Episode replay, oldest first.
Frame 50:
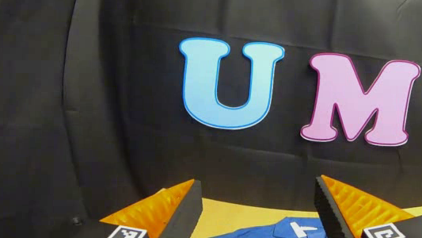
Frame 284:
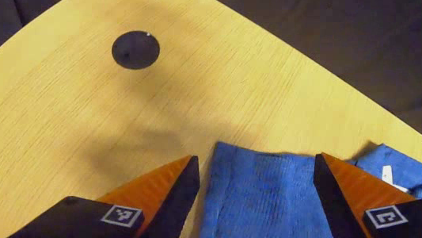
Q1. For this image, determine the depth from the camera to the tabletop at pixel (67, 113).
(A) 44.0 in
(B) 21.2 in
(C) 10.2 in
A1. C

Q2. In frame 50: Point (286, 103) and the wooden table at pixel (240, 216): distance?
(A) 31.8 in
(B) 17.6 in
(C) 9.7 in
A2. B

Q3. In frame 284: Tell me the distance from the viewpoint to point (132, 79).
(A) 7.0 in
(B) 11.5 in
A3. B

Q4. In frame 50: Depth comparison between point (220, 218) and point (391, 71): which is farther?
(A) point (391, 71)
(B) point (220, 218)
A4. B

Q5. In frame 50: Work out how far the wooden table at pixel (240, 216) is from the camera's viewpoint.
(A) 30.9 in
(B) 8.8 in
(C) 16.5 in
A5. A

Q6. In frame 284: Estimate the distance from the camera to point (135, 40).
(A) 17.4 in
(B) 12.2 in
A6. B

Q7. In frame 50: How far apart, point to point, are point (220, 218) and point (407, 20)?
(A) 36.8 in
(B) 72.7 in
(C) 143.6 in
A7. A

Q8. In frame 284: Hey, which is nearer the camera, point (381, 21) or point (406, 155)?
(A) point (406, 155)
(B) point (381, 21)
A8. B

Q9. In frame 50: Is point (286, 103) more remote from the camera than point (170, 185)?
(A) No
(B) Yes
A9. A

